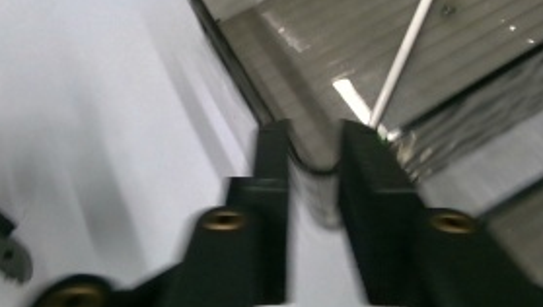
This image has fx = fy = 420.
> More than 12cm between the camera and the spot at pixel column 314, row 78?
yes
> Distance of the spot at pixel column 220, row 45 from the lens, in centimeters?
15.8cm
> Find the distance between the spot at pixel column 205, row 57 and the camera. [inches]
10.1in
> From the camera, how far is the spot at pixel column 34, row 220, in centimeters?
22.9cm
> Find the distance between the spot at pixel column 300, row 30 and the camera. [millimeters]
250mm
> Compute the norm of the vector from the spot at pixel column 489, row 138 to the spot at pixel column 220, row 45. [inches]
5.2in
